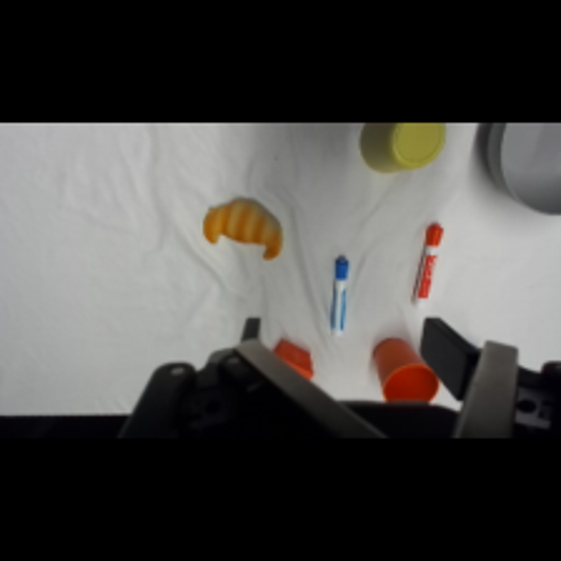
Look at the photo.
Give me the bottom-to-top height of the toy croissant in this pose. It's 2.7 cm tall.
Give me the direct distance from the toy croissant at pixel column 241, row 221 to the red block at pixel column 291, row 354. approx 21.9 cm
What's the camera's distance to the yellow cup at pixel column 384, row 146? It's roughly 32.6 cm from the lens.
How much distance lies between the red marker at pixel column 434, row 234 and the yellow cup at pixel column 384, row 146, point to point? I'd say 16.3 cm.
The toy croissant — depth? 39.6 cm, roughly.
